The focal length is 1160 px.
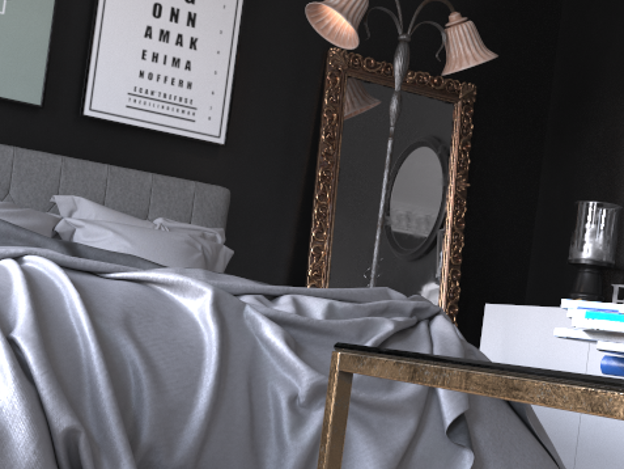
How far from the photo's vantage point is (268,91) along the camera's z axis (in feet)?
21.1

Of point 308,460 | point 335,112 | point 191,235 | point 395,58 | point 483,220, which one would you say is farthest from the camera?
point 483,220

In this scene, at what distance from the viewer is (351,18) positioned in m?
5.75

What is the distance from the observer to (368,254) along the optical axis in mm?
6526

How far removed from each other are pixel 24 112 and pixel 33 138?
0.13 m

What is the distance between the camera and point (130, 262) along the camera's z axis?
3.79 metres

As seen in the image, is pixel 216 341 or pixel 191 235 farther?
pixel 191 235

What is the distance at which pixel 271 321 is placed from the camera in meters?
3.41

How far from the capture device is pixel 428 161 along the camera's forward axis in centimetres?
677

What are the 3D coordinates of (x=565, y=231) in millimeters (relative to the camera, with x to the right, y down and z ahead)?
(1519, -20, 6894)

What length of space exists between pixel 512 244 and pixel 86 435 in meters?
4.61

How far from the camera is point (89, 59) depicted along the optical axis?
234 inches

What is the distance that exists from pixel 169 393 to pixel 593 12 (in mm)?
4724

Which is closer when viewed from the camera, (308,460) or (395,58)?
(308,460)

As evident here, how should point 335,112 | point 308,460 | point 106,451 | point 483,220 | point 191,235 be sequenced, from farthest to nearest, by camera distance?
point 483,220 → point 335,112 → point 191,235 → point 308,460 → point 106,451

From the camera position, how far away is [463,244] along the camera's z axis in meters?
6.79

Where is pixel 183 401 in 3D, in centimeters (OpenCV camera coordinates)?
(-35, 46, 316)

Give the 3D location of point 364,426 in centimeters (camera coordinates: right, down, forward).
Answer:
(15, 56, 337)

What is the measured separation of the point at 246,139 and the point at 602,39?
223 centimetres

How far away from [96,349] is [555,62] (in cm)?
490

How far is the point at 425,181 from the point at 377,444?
3561mm

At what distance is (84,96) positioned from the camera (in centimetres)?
592

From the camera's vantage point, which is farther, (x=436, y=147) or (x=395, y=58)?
(x=436, y=147)
